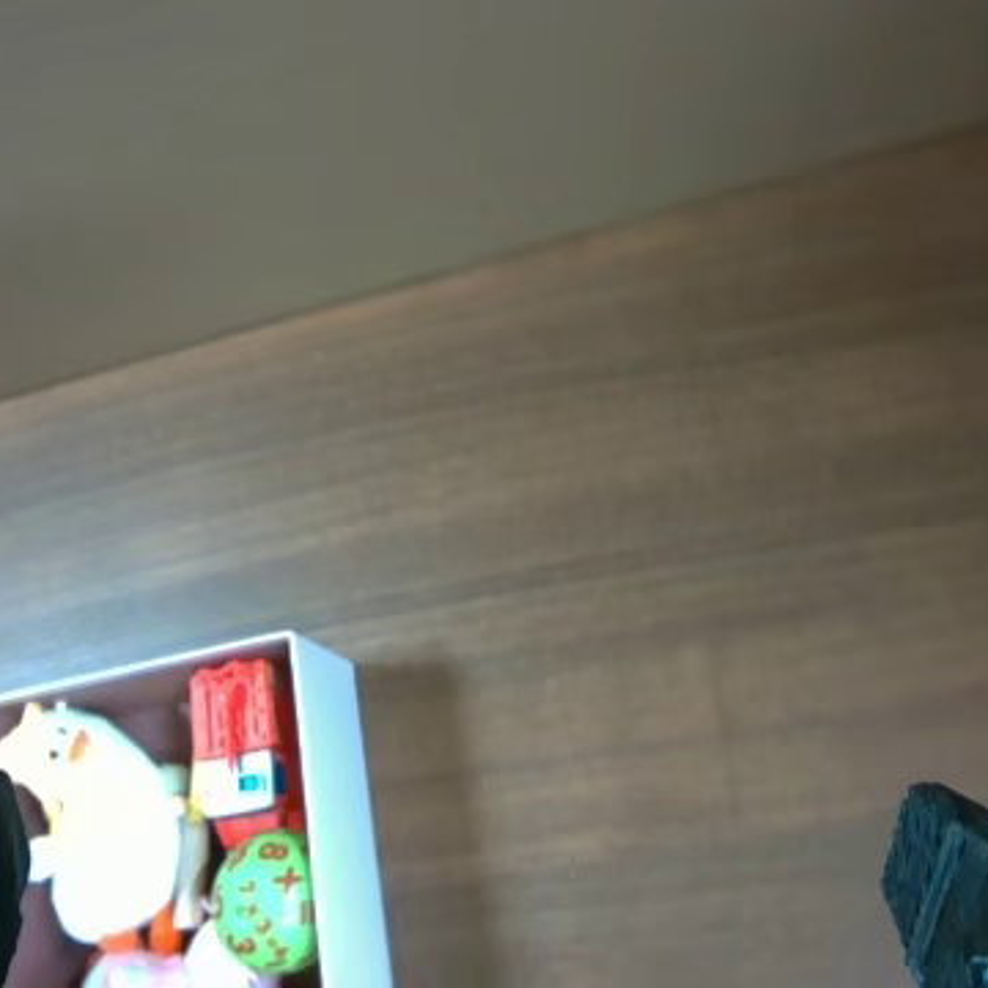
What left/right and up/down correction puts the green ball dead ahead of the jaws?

9.7 cm left and 26.7 cm down

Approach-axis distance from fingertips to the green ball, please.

22.1 cm

